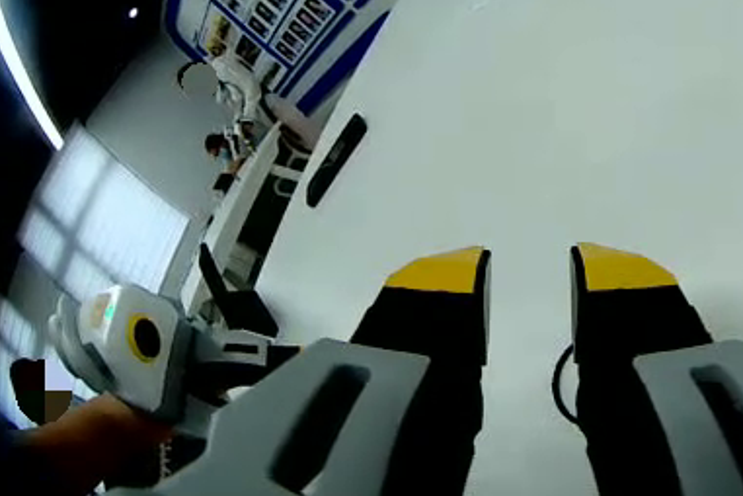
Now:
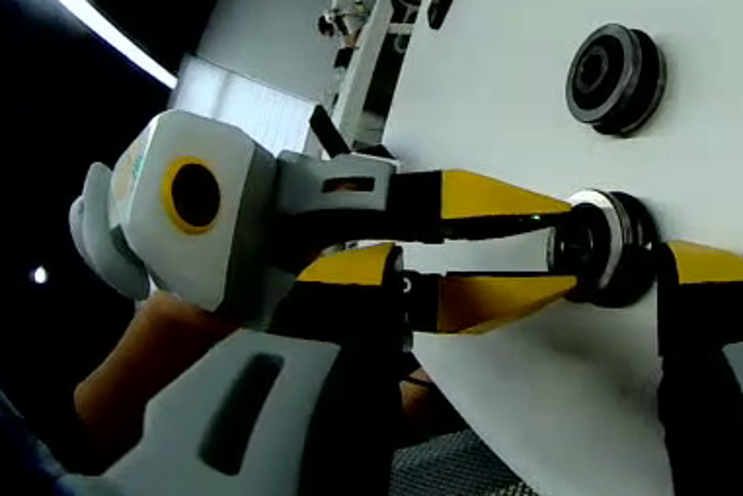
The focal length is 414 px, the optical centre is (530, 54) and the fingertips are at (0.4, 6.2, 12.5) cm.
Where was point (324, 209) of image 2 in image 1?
[225, 362]
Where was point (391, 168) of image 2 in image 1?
[268, 342]
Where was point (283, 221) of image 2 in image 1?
[198, 365]
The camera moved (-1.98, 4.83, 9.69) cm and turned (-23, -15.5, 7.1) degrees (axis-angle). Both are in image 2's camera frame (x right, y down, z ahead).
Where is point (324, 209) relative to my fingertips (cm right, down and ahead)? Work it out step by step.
Same point in image 1: (225, 362)
Lens distortion: too large to triangulate
Depth ≈ 14.1 cm
Right of the camera ≈ -8.2 cm
Down from the camera ≈ 6.1 cm
From the fingertips = (right, down, depth) − fingertips = (-8.2, 6.1, 14.1) − (0.4, 6.2, 12.5) = (-8.6, -0.1, 1.6) cm
Is that point where the fingertips would close? no
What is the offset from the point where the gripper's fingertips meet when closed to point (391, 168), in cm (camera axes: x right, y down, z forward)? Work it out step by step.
Same point in image 1: (268, 342)
Lens distortion: too large to triangulate
Depth ≈ 15.5 cm
Right of the camera ≈ -5.6 cm
Down from the camera ≈ 4.6 cm
From the fingertips = (right, down, depth) − fingertips = (-5.6, 4.6, 15.5) − (0.4, 6.2, 12.5) = (-6.0, -1.6, 3.0) cm
Is that point where the fingertips would close? no
